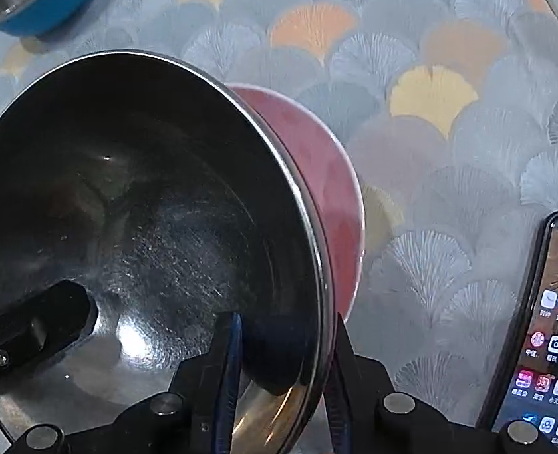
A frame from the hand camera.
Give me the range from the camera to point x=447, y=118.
224 mm.
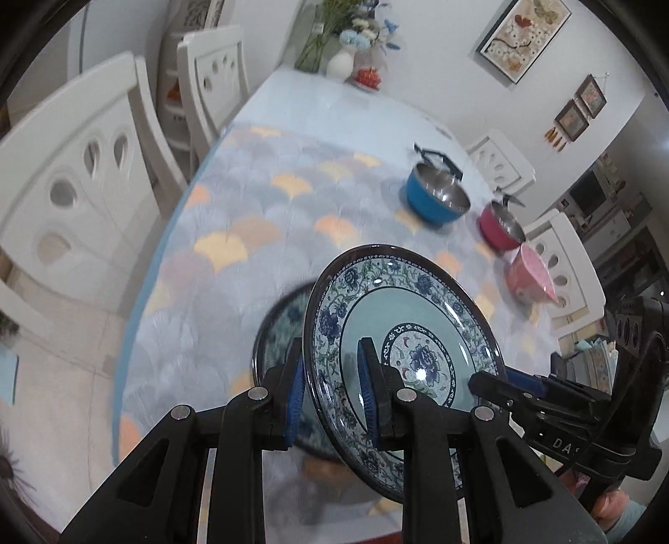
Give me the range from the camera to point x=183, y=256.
225 mm.
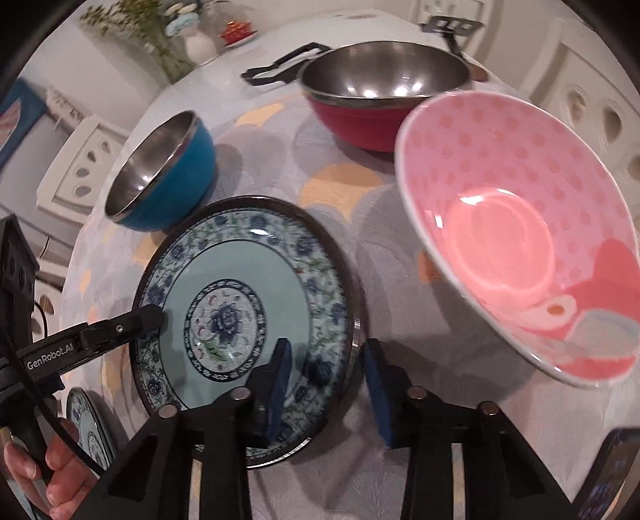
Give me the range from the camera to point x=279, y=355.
105 mm.
